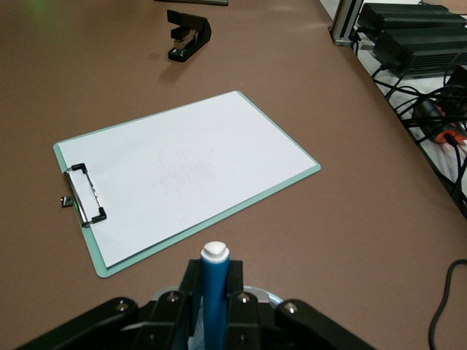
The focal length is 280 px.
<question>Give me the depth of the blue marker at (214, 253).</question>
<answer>14.9 cm</answer>
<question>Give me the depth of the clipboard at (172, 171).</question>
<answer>37.4 cm</answer>
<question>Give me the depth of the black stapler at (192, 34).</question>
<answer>58.9 cm</answer>
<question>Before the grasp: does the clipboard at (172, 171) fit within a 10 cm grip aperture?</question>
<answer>no</answer>
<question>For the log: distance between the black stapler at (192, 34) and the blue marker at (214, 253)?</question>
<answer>56.1 cm</answer>
